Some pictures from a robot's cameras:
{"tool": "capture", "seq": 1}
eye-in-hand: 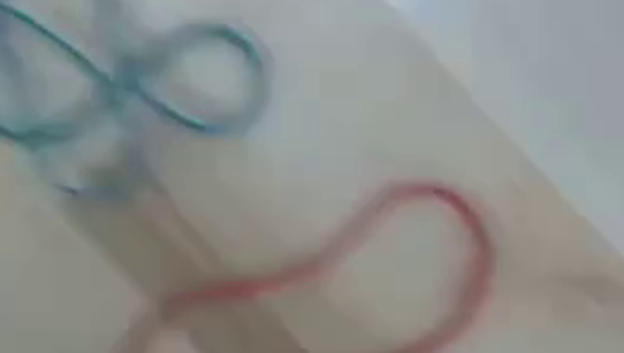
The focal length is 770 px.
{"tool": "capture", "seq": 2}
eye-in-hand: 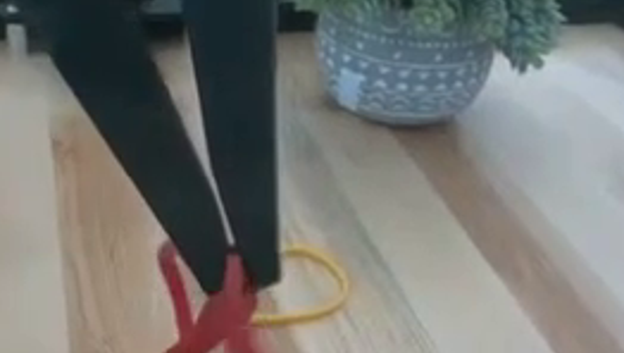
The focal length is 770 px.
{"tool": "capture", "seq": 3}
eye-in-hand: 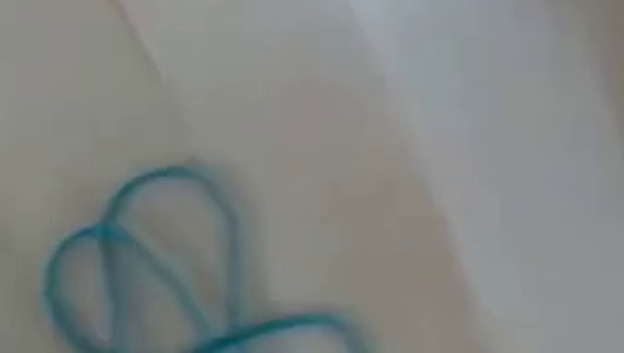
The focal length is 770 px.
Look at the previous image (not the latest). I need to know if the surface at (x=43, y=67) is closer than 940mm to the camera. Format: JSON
{"result": true}
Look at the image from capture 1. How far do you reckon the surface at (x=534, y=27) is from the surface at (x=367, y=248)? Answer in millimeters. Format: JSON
{"result_mm": 62}
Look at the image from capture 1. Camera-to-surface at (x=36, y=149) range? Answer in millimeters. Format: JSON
{"result_mm": 184}
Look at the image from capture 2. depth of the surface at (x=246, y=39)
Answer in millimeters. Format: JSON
{"result_mm": 98}
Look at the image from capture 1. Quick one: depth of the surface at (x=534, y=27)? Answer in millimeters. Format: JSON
{"result_mm": 188}
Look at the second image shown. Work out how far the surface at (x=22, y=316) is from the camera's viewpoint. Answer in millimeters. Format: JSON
{"result_mm": 269}
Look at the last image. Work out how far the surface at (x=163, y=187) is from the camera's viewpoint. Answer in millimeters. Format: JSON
{"result_mm": 172}
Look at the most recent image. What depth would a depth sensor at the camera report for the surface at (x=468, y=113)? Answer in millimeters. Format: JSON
{"result_mm": 180}
